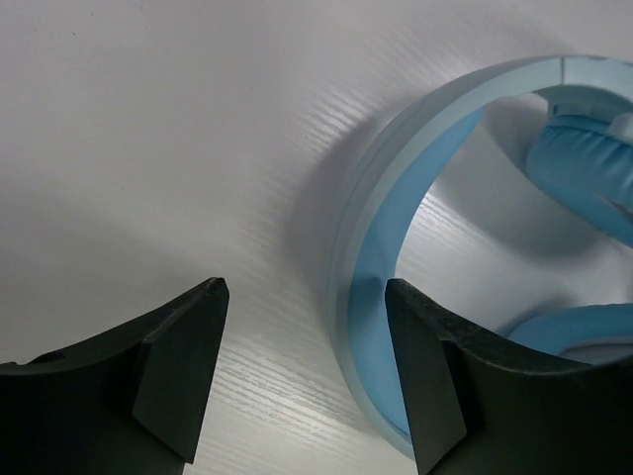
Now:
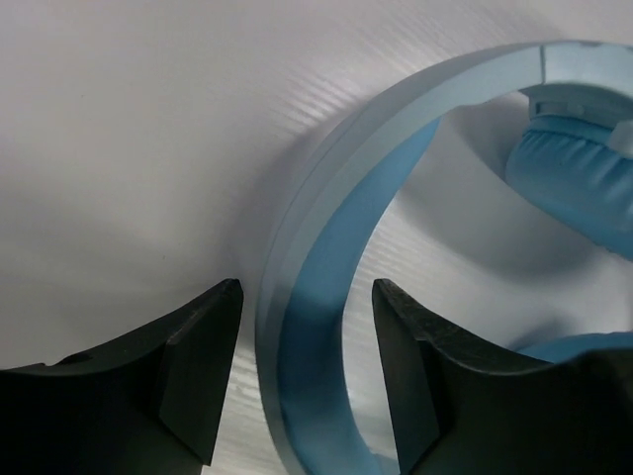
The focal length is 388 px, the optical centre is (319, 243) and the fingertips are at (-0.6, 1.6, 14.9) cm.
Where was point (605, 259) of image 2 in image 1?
[603, 235]
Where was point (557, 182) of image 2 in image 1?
[568, 166]
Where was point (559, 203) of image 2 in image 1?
[569, 183]
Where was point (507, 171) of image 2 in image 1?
[528, 161]
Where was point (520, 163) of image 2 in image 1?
[539, 153]
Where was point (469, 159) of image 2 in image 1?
[494, 151]
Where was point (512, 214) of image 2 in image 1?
[528, 200]
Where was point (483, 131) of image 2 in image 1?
[506, 128]
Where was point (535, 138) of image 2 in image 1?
[552, 132]
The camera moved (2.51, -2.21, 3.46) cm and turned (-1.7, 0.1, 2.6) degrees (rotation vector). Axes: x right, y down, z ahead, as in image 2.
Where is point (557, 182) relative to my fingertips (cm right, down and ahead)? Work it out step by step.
Same point in image 1: (568, 166)
Lens distortion: small
Without the rotation = (568, 166) rotated by (1.7, -0.1, -2.6) degrees = (565, 143)
Disparity in y = 143 − 182 = -39 px
Pixels from centre = 143 − 243 = -100 px
Depth = (focal length × move down − pixels from centre × move ahead) / disparity = (388 × (-2.21) − (-100) × 3.46) / (-39) = (-857.48 − (-346)) / (-39) = -511.48 / (-39) = 13.1 cm
Right of the camera = (x − centre x) × depth / focal length = (557 − 319) × 13.1 / 388 = 8.0 cm
Down from the camera = (y − centre y) × depth / focal length = (182 − 243) × 13.1 / 388 = -2.1 cm
From the fingertips = (right, down, depth) − fingertips = (8.0, -2.1, 13.1) − (-0.6, 1.6, 14.9) = (8.6, -3.7, -1.8) cm
Between the fingers? no
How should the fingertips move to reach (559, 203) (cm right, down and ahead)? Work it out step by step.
Same point in image 1: (569, 183)
Lens distortion: small
Without the rotation = (569, 183) rotated by (1.7, -0.1, -2.6) degrees = (566, 160)
Disparity in y = 160 − 203 = -43 px
Pixels from centre = 160 − 243 = -83 px
Depth = (focal length × move down − pixels from centre × move ahead) / disparity = (388 × (-2.21) − (-83) × 3.46) / (-43) = (-857.48 − (-287.18)) / (-43) = -570.3 / (-43) = 13.3 cm
Right of the camera = (x − centre x) × depth / focal length = (559 − 319) × 13.3 / 388 = 8.2 cm
Down from the camera = (y − centre y) × depth / focal length = (203 − 243) × 13.3 / 388 = -1.4 cm
From the fingertips = (right, down, depth) − fingertips = (8.2, -1.4, 13.3) − (-0.6, 1.6, 14.9) = (8.8, -3.0, -1.6) cm
Between the fingers? no
